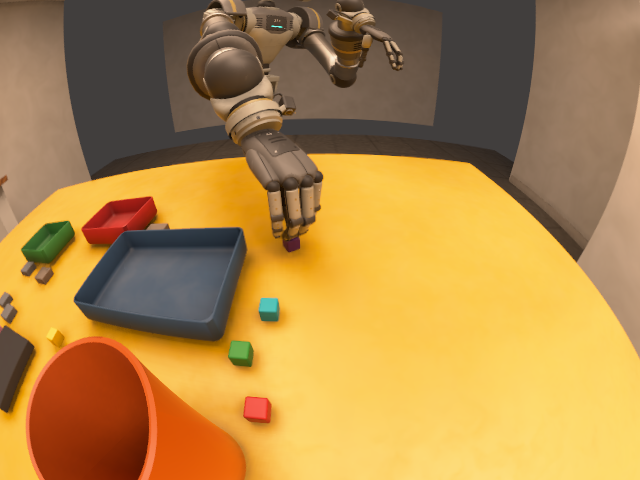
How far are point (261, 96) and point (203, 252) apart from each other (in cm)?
20.5

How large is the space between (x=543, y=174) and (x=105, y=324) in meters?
3.521

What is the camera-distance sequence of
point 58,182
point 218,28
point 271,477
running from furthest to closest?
point 58,182 > point 218,28 > point 271,477

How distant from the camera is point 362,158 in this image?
0.612 meters

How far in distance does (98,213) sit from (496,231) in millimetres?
730

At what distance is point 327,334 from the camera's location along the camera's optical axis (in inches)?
8.74

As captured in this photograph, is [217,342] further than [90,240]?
No

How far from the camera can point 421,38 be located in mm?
4016

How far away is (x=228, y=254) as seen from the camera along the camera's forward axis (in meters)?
0.301

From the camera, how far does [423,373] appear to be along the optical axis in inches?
7.26

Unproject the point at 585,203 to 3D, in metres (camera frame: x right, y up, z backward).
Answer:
(2.644, 0.363, -1.452)

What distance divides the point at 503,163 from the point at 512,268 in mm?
4405

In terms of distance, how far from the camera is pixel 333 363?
0.198m

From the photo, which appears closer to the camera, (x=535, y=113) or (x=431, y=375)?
(x=431, y=375)

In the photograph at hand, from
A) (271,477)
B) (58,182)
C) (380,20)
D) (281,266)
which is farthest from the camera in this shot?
(380,20)

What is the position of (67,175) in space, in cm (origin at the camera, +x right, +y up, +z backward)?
(-333.5, 85.2, -200.7)

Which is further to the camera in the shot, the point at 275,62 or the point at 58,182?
the point at 275,62

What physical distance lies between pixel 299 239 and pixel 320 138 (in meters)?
3.773

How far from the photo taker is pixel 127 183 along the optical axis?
1.800 ft

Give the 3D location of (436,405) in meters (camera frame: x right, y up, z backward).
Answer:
(0.096, -0.136, -0.159)

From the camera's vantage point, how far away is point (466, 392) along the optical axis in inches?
6.42

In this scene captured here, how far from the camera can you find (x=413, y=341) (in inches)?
8.34

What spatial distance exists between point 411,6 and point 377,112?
111.81 inches
